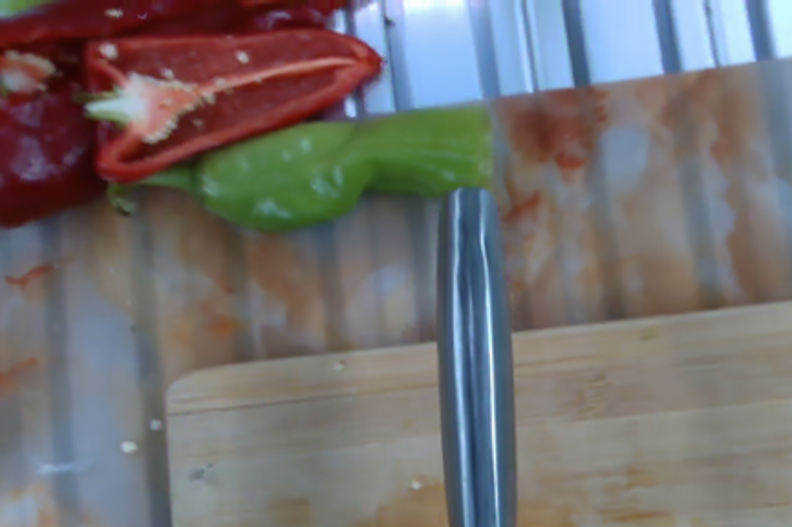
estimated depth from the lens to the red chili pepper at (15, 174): 33.2 cm.
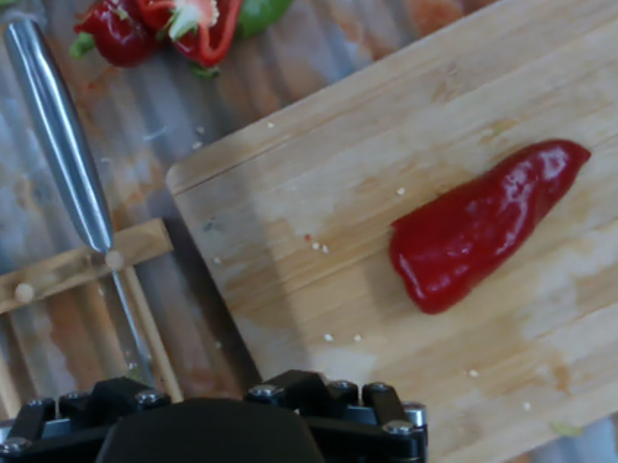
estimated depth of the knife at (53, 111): 31.6 cm.
